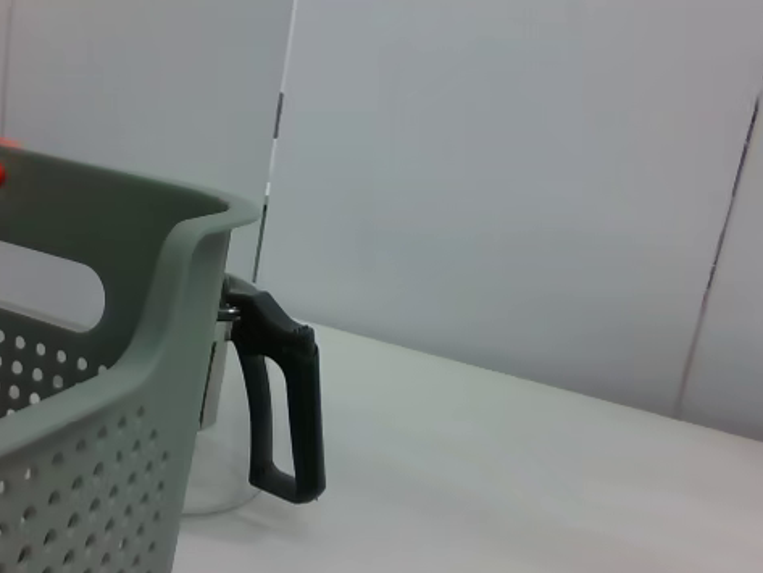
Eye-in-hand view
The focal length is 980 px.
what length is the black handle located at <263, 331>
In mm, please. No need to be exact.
110 millimetres or so.
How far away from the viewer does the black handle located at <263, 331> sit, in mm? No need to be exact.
Close to 495 millimetres.
